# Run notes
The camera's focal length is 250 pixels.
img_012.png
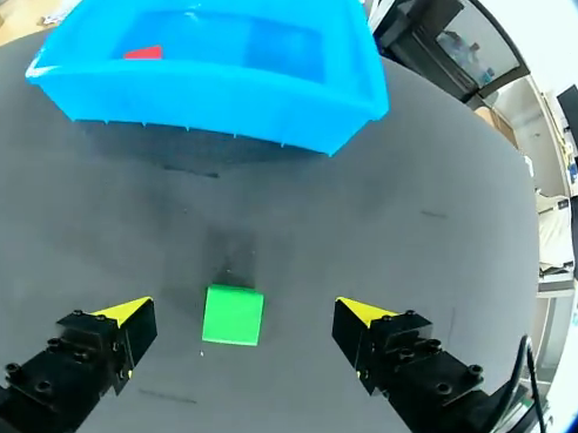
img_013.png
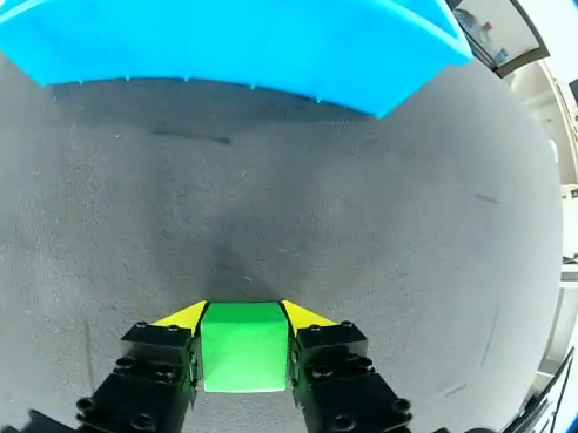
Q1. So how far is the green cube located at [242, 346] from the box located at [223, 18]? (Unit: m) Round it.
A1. About 0.11 m, straight-line.

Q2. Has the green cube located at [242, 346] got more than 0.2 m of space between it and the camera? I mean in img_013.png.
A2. Nope

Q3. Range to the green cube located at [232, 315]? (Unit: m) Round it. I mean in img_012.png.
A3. About 0.12 m.

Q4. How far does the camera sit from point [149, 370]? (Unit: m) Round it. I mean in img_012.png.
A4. That's 0.12 m.

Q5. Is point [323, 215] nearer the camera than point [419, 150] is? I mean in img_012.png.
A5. Yep

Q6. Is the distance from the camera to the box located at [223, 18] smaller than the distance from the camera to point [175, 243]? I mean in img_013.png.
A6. Yep

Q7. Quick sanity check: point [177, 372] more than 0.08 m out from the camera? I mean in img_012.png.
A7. Yep

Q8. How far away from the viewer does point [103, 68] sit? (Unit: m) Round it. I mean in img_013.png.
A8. About 0.08 m from the camera.

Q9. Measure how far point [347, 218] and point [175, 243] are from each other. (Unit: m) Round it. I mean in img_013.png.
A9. They're about 0.07 m apart.

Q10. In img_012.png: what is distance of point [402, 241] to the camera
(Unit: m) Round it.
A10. It's about 0.18 m away.

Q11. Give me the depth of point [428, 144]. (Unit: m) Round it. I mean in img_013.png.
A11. 0.13 m from the camera.

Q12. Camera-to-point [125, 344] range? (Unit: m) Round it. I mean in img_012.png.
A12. I'd say 0.06 m.

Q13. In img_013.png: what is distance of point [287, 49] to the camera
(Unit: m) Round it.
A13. It's about 0.08 m away.

